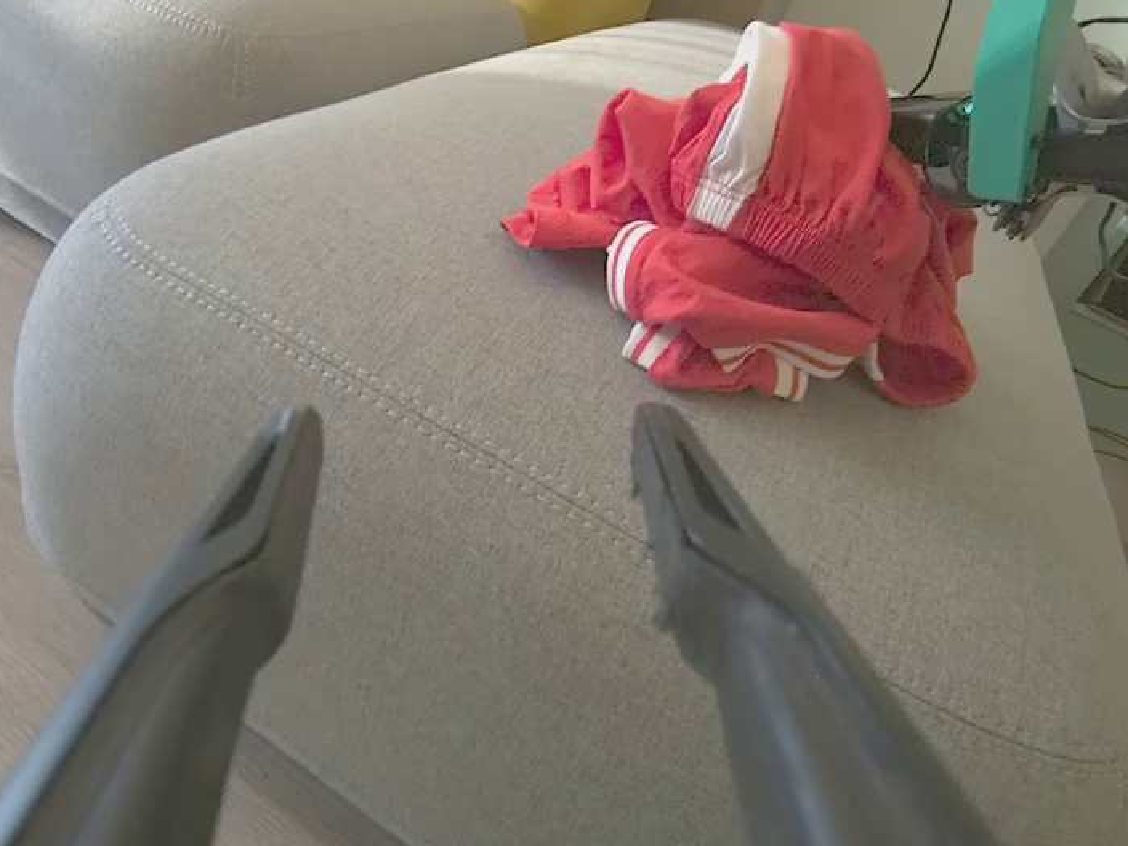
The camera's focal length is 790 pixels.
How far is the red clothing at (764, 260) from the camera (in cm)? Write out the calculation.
True span ≈ 13.6 cm
Opposite edges: (623, 348), (916, 167)
Span in the image = sqrt((916 - 623)^2 + (348 - 167)^2) = 344 px
Distance from the camera = focal length * true span / span in the image = 790 * 13.6 / 344 = 31.2 cm
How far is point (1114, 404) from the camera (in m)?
1.202
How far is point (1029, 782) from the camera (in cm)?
25.7
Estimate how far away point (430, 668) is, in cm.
31.7
